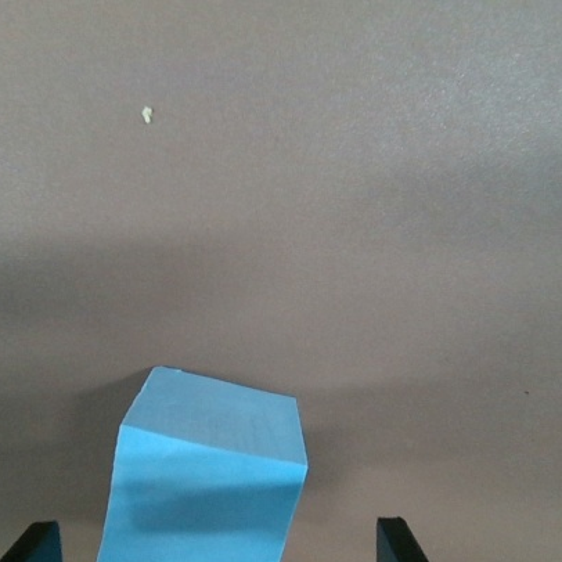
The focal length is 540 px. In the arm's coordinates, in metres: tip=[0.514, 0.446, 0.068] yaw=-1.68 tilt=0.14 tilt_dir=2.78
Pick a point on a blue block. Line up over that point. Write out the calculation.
Blue block: at (204, 487)
Going straight down, the gripper lands at: (221, 520)
Gap right in the image ≈ -0.005 m
Gap up in the image ≈ 0.011 m
Image right, in the arm's axes = (cos(yaw), sin(yaw)) = (cos(-1.68), sin(-1.68)) = (-0.109, -0.994)
Image up, in the arm's axes = (-sin(yaw), cos(yaw)) = (0.994, -0.109)
Move = gap right · image right + gap up · image up = -0.005 · (-0.109, -0.994) + 0.011 · (0.994, -0.109) = (0.011, 0.004) m
Goal = tip + move = (0.514, 0.446) + (0.011, 0.004) = (0.525, 0.450) m
Length of the move = √(0.011² + 0.004²) = 0.012 m
Lined up before moving (within 0.02 m)? 0.012 < 0.02, so yes
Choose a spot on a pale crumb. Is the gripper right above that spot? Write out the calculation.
Pale crumb: at (146, 115)
Going straight down, the gripper lands at: (221, 520)
Gap right in the image ≈ -0.029 m
Gap up in the image ≈ 0.129 m
Image right, in the arm's axes = (cos(yaw), sin(yaw)) = (cos(-1.68), sin(-1.68)) = (-0.109, -0.994)
Image up, in the arm's axes = (-sin(yaw), cos(yaw)) = (0.994, -0.109)
Move = gap right · image right + gap up · image up = -0.029 · (-0.109, -0.994) + 0.129 · (0.994, -0.109) = (0.131, 0.015) m
Goal = tip + move = (0.514, 0.446) + (0.131, 0.015) = (0.645, 0.461) m
Length of the move = √(0.131² + 0.015²) = 0.132 m
Lined up (within 0.02 m)? 0.132 ≥ 0.02, so no
